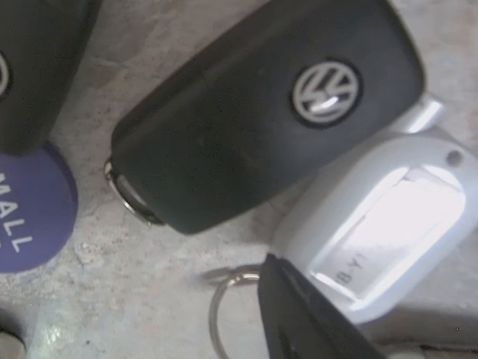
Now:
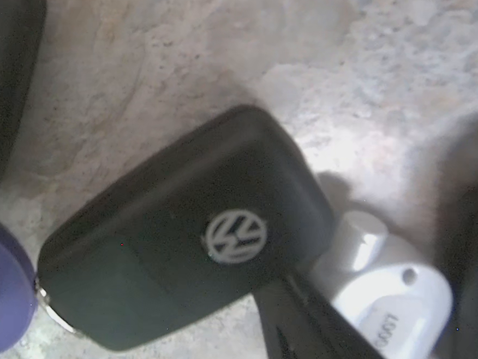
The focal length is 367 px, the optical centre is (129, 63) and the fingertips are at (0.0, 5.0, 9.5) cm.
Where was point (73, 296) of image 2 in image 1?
[150, 173]
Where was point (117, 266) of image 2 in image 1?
[199, 132]
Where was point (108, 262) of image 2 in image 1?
[191, 128]
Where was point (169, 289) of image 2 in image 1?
[254, 153]
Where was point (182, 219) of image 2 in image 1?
[271, 75]
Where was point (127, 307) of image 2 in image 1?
[208, 179]
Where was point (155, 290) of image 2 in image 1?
[239, 156]
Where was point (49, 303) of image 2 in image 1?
[124, 184]
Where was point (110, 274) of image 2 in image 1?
[192, 141]
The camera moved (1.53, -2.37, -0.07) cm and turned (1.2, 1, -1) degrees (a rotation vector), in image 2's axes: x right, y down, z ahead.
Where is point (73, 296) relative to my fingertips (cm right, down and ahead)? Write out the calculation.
In image 1: (150, 173)
Lens distortion: small
With the camera's turn undone = (150, 173) rotated by (-1.2, -1, 1) degrees = (142, 182)
Shift in y = 182 - 296 = -114 px
Pixels from centre = 182 - 63 = 119 px
Depth = (focal length · move down - pixels from centre · move ahead) / shift = (367 · (-2.37) - 119 · (-0.07)) / (-114) = (-869.79 - (-8.33)) / (-114) = -861.46 / (-114) = 7.6 cm
Right of the camera ≈ -1.2 cm
Down from the camera ≈ 4.5 cm
From the fingertips = (right, down, depth) - fingertips = (-1.2, 4.5, 7.6) - (0.0, 5.0, 9.5) = (-1.2, -0.5, -1.9) cm
Would the fingertips close on that exact spot? maybe
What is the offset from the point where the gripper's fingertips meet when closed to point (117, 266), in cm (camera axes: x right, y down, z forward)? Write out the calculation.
In image 1: (199, 132)
Lens distortion: small
With the camera's turn undone = (199, 132) rotated by (-1.2, -1, 1) degrees = (191, 141)
Shift in y = 141 - 266 = -125 px
Pixels from centre = 141 - 63 = 78 px
Depth = (focal length · move down - pixels from centre · move ahead) / shift = (367 · (-2.37) - 78 · (-0.07)) / (-125) = (-869.79 - (-5.46)) / (-125) = -864.33 / (-125) = 6.9 cm
Right of the camera ≈ -0.2 cm
Down from the camera ≈ 3.6 cm
From the fingertips = (right, down, depth) - fingertips = (-0.2, 3.6, 6.9) - (0.0, 5.0, 9.5) = (-0.2, -1.4, -2.6) cm
Would the fingertips close on that exact spot? no
